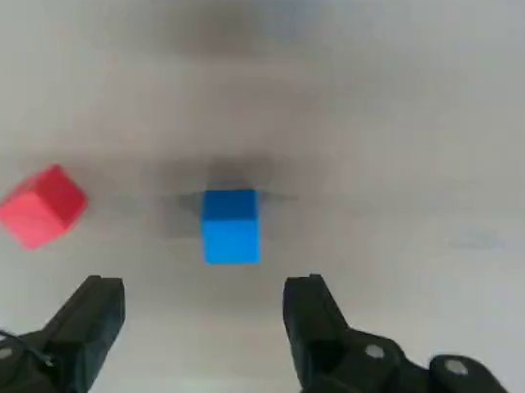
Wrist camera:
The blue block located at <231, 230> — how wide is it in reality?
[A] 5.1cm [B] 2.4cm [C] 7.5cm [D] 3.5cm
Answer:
D
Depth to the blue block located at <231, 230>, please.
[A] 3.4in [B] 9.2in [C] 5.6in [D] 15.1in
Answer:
B
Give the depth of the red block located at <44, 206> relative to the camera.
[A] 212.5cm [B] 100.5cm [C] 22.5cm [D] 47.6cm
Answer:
C
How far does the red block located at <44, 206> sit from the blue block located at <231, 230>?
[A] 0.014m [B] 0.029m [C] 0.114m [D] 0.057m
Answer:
C
